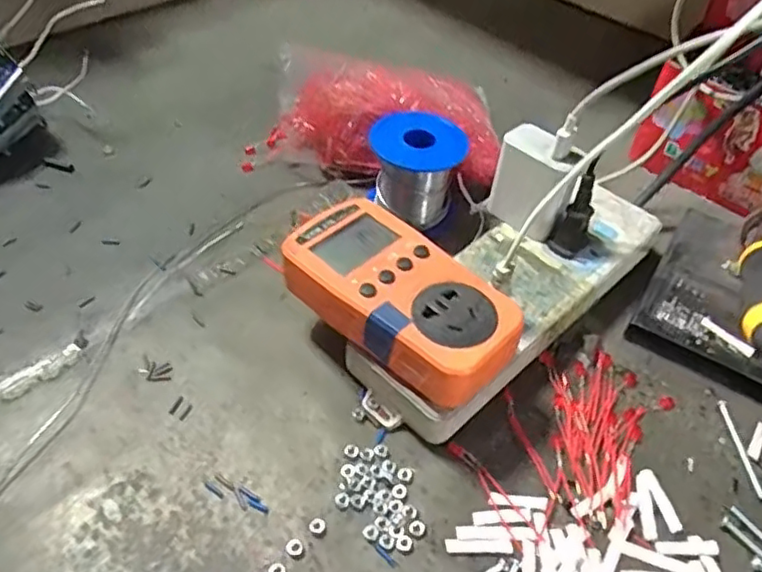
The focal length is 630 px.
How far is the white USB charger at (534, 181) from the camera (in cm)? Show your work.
Edge pixels: (552, 133), (528, 236)
Physical span ~ 6.6 cm
Apparent span = sqrt((552 - 528)**2 + (236 - 133)**2) = 106 px
Distance from the camera = focal length * physical span / apparent span = 630 * 6.6 / 106 = 39.2 cm
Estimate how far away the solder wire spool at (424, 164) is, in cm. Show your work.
Edge pixels: (421, 111), (421, 231)
Physical span ~ 8.5 cm
Apparent span = 231 - 111 = 120 px
Distance from the camera = focal length * physical span / apparent span = 630 * 8.5 / 120 = 44.6 cm
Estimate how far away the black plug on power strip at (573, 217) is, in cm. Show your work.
Edge pixels: (594, 175), (551, 250)
Physical span ~ 5.2 cm
Apparent span = sqrt((594 - 551)**2 + (250 - 175)**2) = 86 px
Distance from the camera = focal length * physical span / apparent span = 630 * 5.2 / 86 = 38.1 cm
